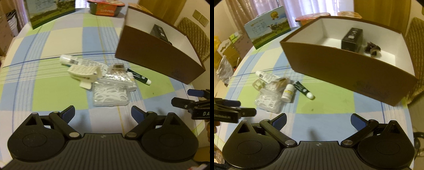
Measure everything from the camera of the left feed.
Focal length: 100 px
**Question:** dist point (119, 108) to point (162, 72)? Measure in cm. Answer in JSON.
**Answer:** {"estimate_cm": 20.6}

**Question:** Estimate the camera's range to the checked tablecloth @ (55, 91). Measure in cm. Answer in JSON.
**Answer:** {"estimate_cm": 22.5}

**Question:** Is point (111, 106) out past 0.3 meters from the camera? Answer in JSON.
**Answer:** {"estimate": false}

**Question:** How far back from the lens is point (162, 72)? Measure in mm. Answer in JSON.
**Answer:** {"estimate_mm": 297}

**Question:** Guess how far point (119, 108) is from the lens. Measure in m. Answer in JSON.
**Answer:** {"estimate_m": 0.226}

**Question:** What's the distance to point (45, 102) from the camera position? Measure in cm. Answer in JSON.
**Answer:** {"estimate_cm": 20.7}

